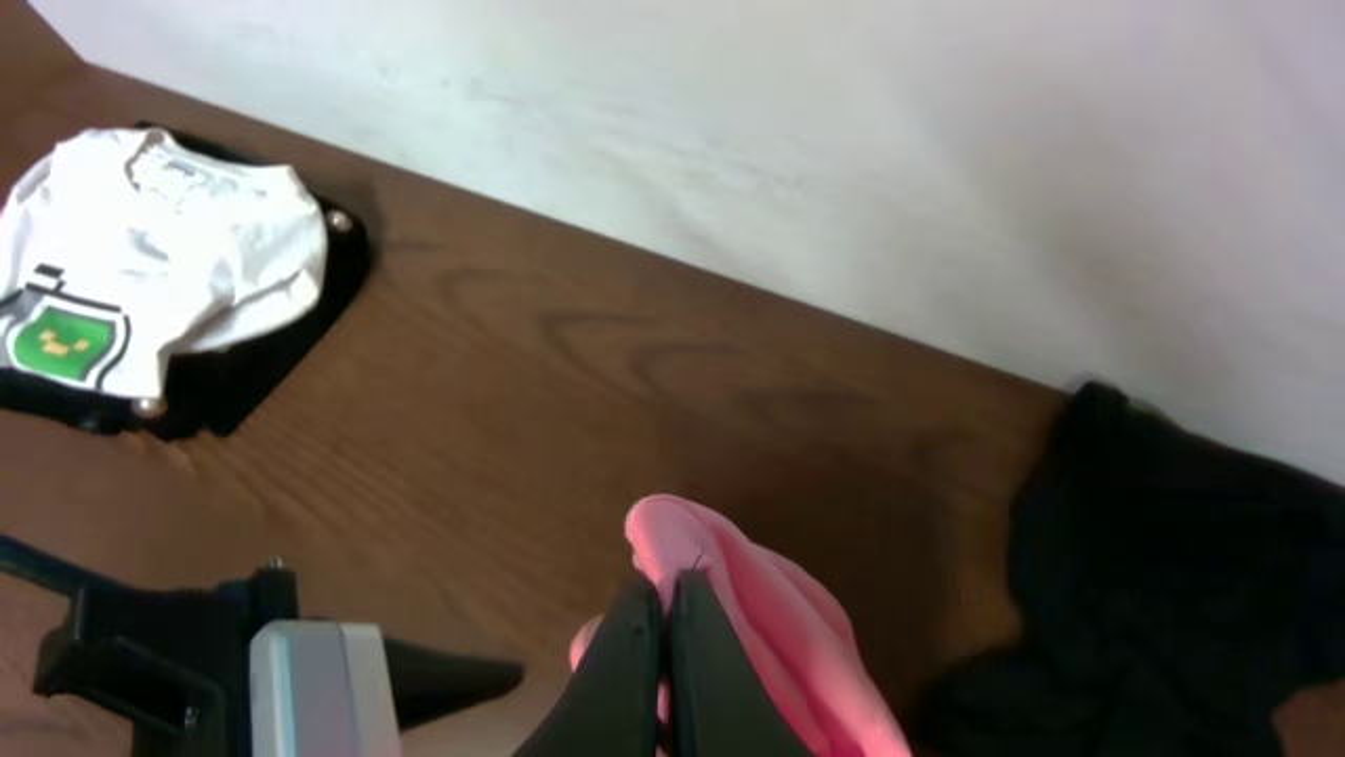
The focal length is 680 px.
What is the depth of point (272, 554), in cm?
53.6
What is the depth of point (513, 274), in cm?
64.2
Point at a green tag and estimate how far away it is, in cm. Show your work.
Position in the image: (64, 343)
Edges: (55, 375), (70, 314)
Size in the image = √((70 - 55)² + (375 - 314)²) = 63 px
Physical size ≈ 5.1 cm
Distance = focal length · physical size / size in the image = 680 · 5.1 / 63 = 55.0 cm
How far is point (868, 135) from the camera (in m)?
0.421
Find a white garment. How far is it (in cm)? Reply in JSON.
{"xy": [164, 240], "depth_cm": 57.2}
